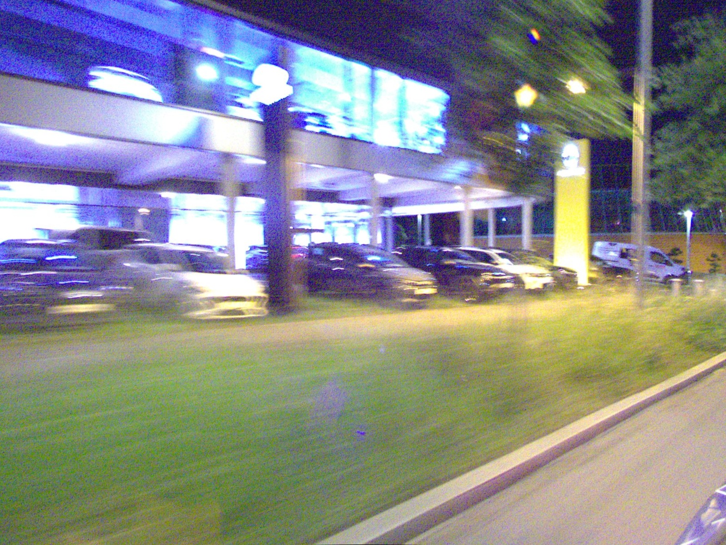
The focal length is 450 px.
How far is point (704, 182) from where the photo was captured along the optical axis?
541 inches

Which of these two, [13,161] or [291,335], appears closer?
[291,335]

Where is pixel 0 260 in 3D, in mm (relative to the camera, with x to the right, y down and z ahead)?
(-6275, -198, 7889)

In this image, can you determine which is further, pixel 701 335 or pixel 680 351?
pixel 701 335

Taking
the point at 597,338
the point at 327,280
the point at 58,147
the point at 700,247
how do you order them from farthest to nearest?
the point at 700,247, the point at 58,147, the point at 327,280, the point at 597,338

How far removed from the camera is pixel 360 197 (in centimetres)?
2697

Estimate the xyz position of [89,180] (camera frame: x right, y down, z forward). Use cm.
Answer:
(-1147, -371, 1903)

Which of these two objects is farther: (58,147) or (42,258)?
(58,147)

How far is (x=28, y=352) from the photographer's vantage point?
238 inches

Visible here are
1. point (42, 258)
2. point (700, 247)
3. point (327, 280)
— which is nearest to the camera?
point (42, 258)

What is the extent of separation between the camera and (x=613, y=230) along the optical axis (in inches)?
1796

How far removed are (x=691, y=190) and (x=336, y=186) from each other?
16.9m

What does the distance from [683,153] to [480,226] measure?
38299mm

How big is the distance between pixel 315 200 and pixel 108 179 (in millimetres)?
12824

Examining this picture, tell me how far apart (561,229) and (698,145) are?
278 inches

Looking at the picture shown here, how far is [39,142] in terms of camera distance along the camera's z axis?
1411 cm

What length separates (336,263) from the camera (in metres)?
13.2

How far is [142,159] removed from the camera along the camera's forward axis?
55.6 feet

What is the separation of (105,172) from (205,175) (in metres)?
4.08

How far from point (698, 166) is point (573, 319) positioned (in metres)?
10.4

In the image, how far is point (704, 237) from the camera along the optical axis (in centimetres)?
4646

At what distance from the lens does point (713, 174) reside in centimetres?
1361

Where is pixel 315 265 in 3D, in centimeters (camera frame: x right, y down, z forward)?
(-143, -21, 1371)
